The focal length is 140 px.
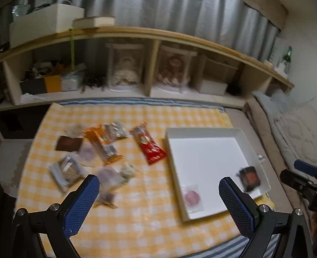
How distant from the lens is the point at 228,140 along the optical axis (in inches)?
21.30

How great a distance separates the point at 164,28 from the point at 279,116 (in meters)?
0.767

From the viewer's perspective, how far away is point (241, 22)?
26.37 inches

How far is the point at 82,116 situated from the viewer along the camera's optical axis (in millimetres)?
470

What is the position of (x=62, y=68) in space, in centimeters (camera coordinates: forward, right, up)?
(54.1, -44.5, 28.7)

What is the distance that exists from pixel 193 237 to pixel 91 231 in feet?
0.767

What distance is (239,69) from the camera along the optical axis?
2.820ft

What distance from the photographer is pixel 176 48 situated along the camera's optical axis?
1.830 ft

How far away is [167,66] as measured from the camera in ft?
2.173

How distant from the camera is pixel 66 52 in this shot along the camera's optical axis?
0.605 m

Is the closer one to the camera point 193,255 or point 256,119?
point 193,255

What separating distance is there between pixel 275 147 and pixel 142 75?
0.713m

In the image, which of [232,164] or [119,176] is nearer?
[119,176]

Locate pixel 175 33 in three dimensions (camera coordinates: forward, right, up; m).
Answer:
(0.457, 0.062, 0.350)

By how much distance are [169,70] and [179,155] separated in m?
0.420

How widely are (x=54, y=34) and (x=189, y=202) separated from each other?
0.685m

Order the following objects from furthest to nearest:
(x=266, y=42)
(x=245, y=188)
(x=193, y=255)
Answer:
(x=266, y=42), (x=245, y=188), (x=193, y=255)

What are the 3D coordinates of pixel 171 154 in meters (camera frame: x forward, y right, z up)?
(0.409, 0.035, -0.072)

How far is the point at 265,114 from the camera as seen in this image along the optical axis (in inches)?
23.92

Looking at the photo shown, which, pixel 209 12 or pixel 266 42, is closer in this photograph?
pixel 209 12

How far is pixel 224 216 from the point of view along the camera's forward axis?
321mm

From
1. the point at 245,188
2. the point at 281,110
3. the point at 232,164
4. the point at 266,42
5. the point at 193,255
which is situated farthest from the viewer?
the point at 266,42

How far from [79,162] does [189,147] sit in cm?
33.7
